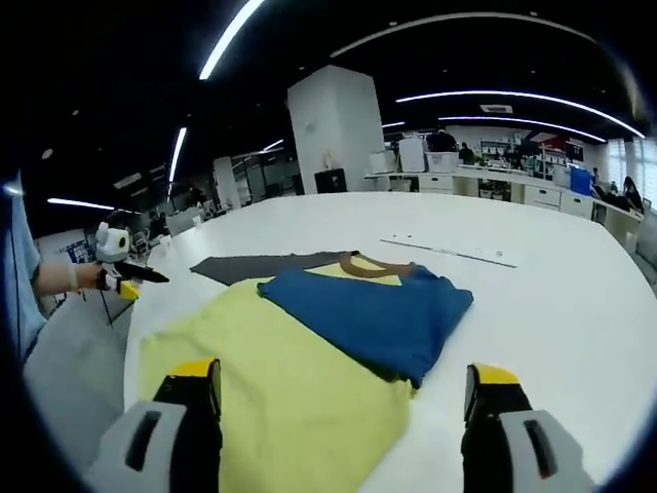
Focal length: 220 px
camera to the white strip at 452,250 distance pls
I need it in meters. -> ~0.371 meters
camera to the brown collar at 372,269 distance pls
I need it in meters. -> ~0.349 meters
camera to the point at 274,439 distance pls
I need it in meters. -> ~0.119 meters
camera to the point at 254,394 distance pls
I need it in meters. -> ~0.159 meters
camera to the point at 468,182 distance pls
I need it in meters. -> ~2.333 meters
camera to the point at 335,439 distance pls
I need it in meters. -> ~0.118 meters
